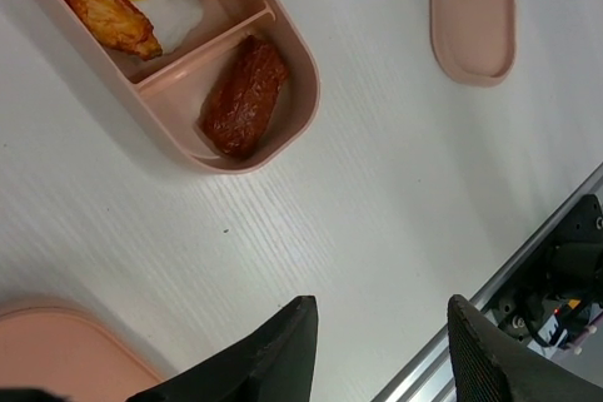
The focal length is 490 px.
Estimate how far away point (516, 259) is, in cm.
49.6
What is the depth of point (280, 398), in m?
0.10
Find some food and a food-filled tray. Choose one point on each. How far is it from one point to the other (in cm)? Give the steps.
Food: pixel (242, 100), depth ≈ 29.7 cm
Food-filled tray: pixel (217, 78), depth ≈ 30.1 cm
Offset in the image plane ≈ 2.3 cm
Depth offset = 30.1 - 29.7 = 0.4 cm
Distance = √(offset in the image plane² + depth offset²) = √(2.3² + 0.4²) = 2.3 cm
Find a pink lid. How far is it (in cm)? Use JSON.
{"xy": [50, 347], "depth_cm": 22.6}
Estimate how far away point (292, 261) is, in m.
0.35
